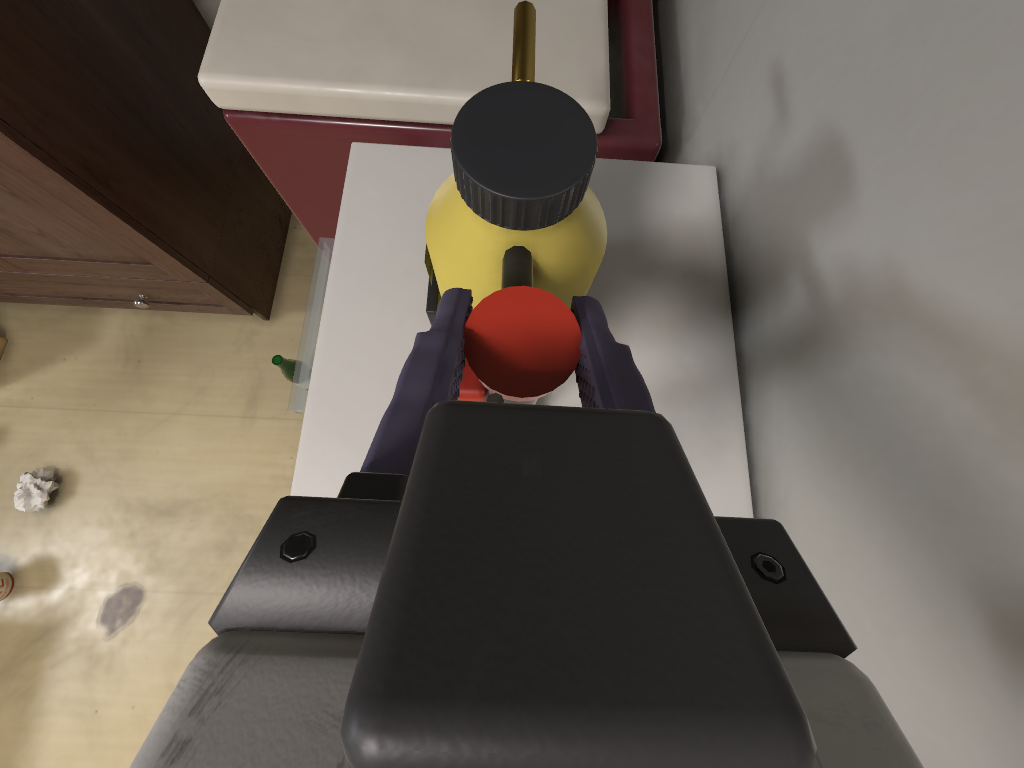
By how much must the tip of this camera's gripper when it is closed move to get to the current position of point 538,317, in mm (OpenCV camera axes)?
(5, 7, -27)

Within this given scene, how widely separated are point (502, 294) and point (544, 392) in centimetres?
3.7

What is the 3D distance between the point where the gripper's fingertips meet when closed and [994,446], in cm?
22.4

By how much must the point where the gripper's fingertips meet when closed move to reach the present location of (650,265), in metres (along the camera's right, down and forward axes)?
(0.134, -0.088, 0.236)

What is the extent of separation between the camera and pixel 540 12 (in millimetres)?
504

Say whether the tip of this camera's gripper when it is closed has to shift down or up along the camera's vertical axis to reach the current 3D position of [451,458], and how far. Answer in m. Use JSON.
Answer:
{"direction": "down", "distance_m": 0.038}

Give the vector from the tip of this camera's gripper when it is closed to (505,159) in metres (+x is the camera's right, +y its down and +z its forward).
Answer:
(-0.006, -0.069, 0.013)

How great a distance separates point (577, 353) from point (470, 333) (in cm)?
3.6

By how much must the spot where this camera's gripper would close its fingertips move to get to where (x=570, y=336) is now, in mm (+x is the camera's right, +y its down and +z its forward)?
(16, 14, -29)

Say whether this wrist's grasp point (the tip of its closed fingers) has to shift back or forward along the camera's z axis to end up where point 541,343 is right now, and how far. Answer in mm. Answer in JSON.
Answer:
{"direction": "back", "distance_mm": 30}

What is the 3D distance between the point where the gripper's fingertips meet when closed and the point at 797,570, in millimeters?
127

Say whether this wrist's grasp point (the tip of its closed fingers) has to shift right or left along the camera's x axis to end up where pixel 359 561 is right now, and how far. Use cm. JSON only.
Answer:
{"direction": "left", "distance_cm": 2.5}

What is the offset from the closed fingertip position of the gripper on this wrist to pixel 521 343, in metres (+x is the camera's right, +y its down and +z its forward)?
(0.000, 0.016, -0.030)

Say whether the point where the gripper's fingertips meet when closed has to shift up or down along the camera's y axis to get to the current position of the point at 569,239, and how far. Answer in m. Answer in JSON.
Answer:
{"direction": "up", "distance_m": 0.047}

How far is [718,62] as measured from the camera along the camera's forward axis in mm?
452

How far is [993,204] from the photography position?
0.19m

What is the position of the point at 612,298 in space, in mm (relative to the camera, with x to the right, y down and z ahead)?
(97, -82, 391)

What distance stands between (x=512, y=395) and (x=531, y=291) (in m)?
0.04

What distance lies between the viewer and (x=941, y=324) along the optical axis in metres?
0.21

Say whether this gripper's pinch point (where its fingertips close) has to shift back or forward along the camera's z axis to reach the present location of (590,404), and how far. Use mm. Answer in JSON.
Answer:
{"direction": "back", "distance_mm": 49}
